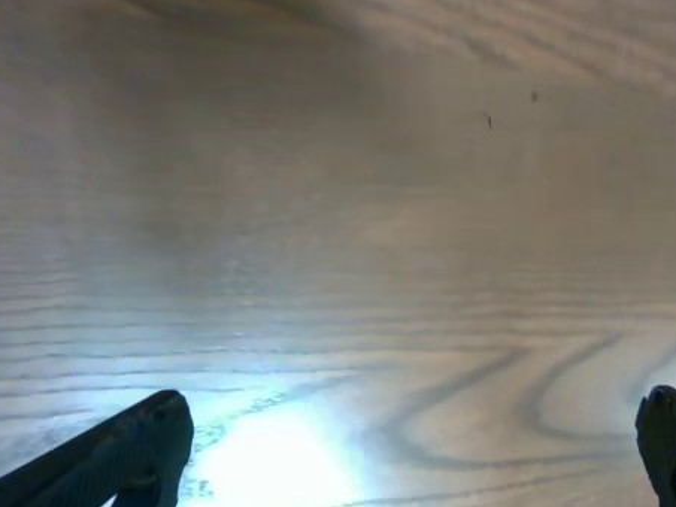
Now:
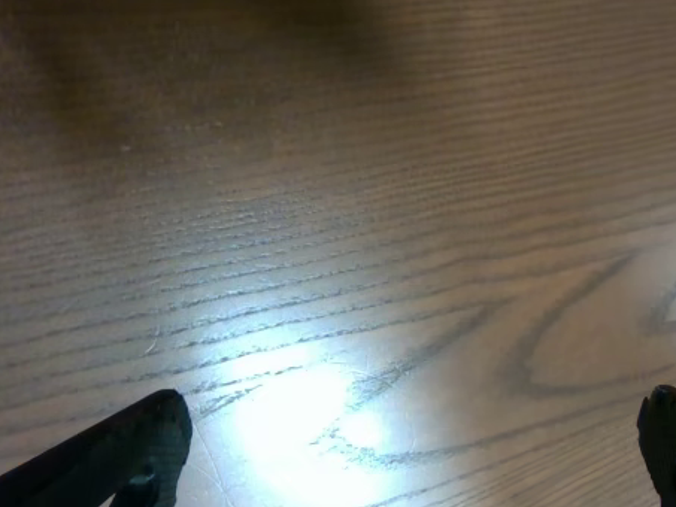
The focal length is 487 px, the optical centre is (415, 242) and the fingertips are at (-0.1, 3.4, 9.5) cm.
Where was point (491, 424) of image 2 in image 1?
[507, 449]
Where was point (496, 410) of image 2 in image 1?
[512, 438]
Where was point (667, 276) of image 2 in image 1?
[644, 359]
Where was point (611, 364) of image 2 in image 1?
[599, 421]
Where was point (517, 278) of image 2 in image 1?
[538, 334]
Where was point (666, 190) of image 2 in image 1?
[644, 292]
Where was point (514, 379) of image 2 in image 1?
[528, 415]
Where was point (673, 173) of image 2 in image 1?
[650, 282]
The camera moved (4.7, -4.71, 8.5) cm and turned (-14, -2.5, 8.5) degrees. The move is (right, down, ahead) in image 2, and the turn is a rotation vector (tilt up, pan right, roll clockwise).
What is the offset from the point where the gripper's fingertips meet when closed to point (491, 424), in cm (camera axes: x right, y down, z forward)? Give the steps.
Match in image 1: (507, 449)
Lens distortion: small
With the camera's turn undone = (507, 449) rotated by (14, 2.5, -8.5) degrees = (542, 305)
Shift in y = 305 − 424 = -119 px
Pixels from centre = 305 − 242 = 63 px
Depth = (focal length × move down − pixels from centre × move ahead) / shift = (487 × (-4.71) − 63 × 8.5) / (-119) = (-2293.77 − 535.5) / (-119) = -2829.27 / (-119) = 23.8 cm
Right of the camera = (x − centre x) × depth / focal length = (491 − 415) × 23.8 / 487 = 3.7 cm
Down from the camera = (y − centre y) × depth / focal length = (424 − 242) × 23.8 / 487 = 8.9 cm
From the fingertips = (right, down, depth) − fingertips = (3.7, 8.9, 23.8) − (-0.1, 3.4, 9.5) = (3.8, 5.5, 14.3) cm
Between the fingers? no
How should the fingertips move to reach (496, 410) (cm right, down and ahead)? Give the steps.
Match in image 1: (512, 438)
Lens distortion: small
With the camera's turn undone = (512, 438) rotated by (14, 2.5, -8.5) degrees = (546, 295)
Shift in y = 295 − 410 = -115 px
Pixels from centre = 295 − 242 = 53 px
Depth = (focal length × move down − pixels from centre × move ahead) / shift = (487 × (-4.71) − 53 × 8.5) / (-115) = (-2293.77 − 450.5) / (-115) = -2744.27 / (-115) = 23.9 cm
Right of the camera = (x − centre x) × depth / focal length = (496 − 415) × 23.9 / 487 = 4.0 cm
Down from the camera = (y − centre y) × depth / focal length = (410 − 242) × 23.9 / 487 = 8.2 cm
From the fingertips = (right, down, depth) − fingertips = (4.0, 8.2, 23.9) − (-0.1, 3.4, 9.5) = (4.1, 4.8, 14.4) cm
Between the fingers? no
